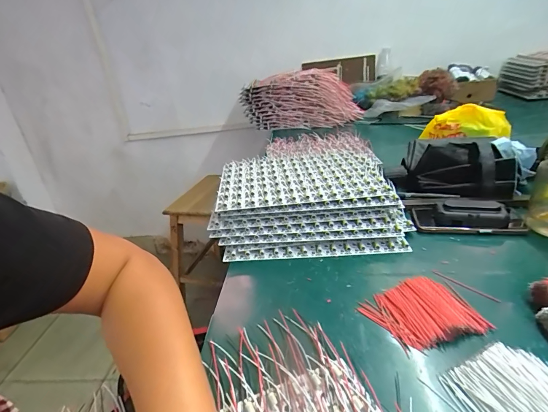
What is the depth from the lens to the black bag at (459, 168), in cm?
65.3
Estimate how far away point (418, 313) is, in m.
0.381
